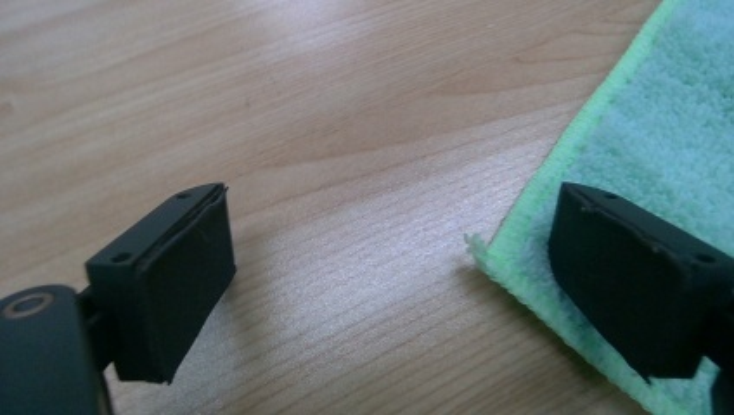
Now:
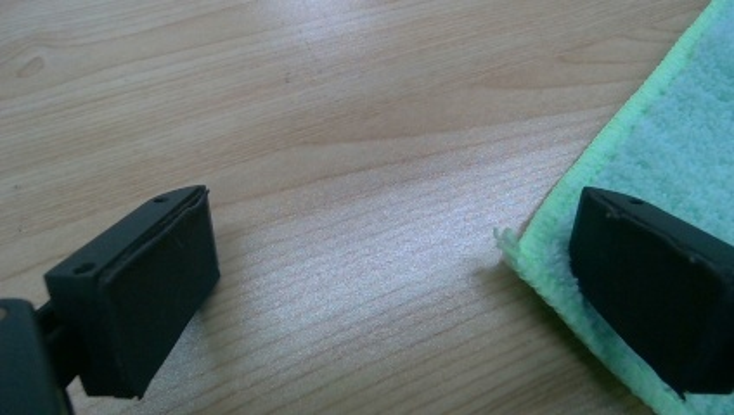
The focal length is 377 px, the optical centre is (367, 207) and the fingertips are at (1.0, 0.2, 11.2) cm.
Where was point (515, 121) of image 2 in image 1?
[472, 127]
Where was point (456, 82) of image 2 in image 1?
[413, 92]
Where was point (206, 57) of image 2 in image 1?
[170, 89]
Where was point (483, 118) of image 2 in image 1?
[440, 126]
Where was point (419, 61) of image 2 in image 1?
[377, 74]
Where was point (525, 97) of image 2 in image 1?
[481, 102]
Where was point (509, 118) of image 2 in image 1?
[466, 124]
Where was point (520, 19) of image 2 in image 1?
[474, 23]
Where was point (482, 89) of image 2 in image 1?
[438, 96]
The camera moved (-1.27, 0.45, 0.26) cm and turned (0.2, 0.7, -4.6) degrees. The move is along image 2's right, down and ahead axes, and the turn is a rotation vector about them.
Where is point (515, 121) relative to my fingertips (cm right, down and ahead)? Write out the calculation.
In image 1: (472, 127)
Lens distortion: small
Without the rotation = (472, 127) rotated by (-0.2, -0.7, 4.6) degrees = (473, 137)
Parallax in x = 473 - 515 = -42 px
Pixels from centre = 473 - 367 = 106 px
Depth = (focal length * move right - pixels from centre * move ahead) / parallax = (377 * (-1.27) - 106 * 0.26) / (-42) = (-478.79 - 27.56) / (-42) = -506.35 / (-42) = 12.1 cm
Right of the camera = (x - centre x) * depth / focal length = (515 - 367) * 12.1 / 377 = 4.8 cm
Down from the camera = (y - centre y) * depth / focal length = (121 - 207) * 12.1 / 377 = -2.8 cm
Offset = (right, down, depth) - fingertips = (4.8, -2.8, 12.1) - (1.0, 0.2, 11.2) = (3.8, -3.0, 0.9) cm
Between the fingers? no
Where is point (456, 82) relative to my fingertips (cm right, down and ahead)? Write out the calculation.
In image 1: (413, 92)
Lens distortion: small
Without the rotation = (413, 92) rotated by (-0.2, -0.7, 4.6) degrees = (417, 97)
Parallax in x = 417 - 456 = -39 px
Pixels from centre = 417 - 367 = 50 px
Depth = (focal length * move right - pixels from centre * move ahead) / parallax = (377 * (-1.27) - 50 * 0.26) / (-39) = (-478.79 - 13) / (-39) = -491.79 / (-39) = 12.6 cm
Right of the camera = (x - centre x) * depth / focal length = (456 - 367) * 12.6 / 377 = 3.0 cm
Down from the camera = (y - centre y) * depth / focal length = (82 - 207) * 12.6 / 377 = -4.2 cm
Offset = (right, down, depth) - fingertips = (3.0, -4.2, 12.6) - (1.0, 0.2, 11.2) = (2.0, -4.4, 1.4) cm
Between the fingers? no
